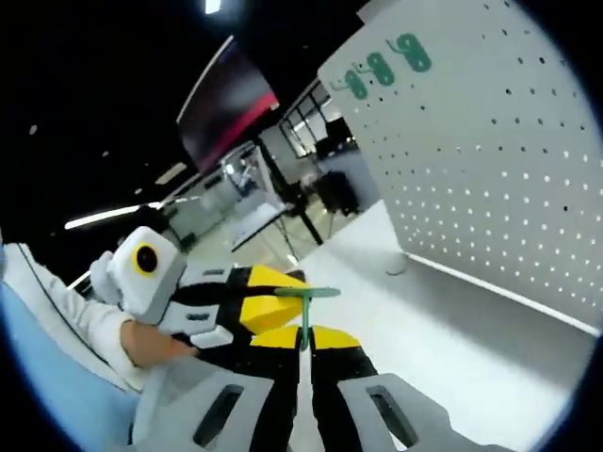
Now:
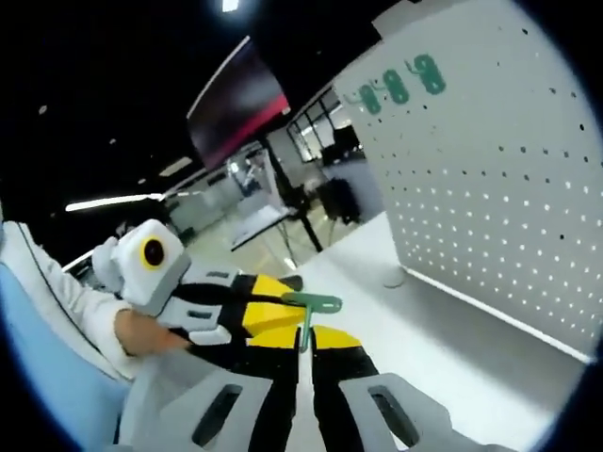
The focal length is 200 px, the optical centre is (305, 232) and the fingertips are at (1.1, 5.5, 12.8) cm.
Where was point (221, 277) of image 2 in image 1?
[217, 274]
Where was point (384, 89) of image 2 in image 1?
[369, 73]
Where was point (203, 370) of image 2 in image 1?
[206, 372]
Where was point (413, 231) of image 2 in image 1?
[411, 215]
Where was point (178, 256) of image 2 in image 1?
[172, 260]
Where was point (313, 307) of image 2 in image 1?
[311, 296]
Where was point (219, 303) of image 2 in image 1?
[216, 303]
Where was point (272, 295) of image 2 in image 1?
[268, 284]
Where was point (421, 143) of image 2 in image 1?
[412, 124]
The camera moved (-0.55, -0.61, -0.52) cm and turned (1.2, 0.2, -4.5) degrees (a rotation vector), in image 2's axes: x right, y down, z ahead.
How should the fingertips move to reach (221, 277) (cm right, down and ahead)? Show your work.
Match in image 1: (217, 274)
Lens distortion: small
With the camera's turn undone = (217, 274) rotated by (-1.2, -0.2, 4.5) degrees = (213, 271)
Shift in x = 213 - 221 = -8 px, too small to triangulate
Depth: about 17.1 cm
Right of the camera: about -7.7 cm
Down from the camera: about 4.1 cm
Offset = (right, down, depth) - fingertips = (-7.7, 4.1, 17.1) - (1.1, 5.5, 12.8) = (-8.8, -1.4, 4.3) cm
Between the fingers? no
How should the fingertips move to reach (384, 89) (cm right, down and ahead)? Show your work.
Match in image 1: (369, 73)
Lens distortion: too large to triangulate
Depth: about 18.3 cm
Right of the camera: about 9.7 cm
Down from the camera: about -17.5 cm
Offset = (right, down, depth) - fingertips = (9.7, -17.5, 18.3) - (1.1, 5.5, 12.8) = (8.6, -23.0, 5.5) cm
Between the fingers? no
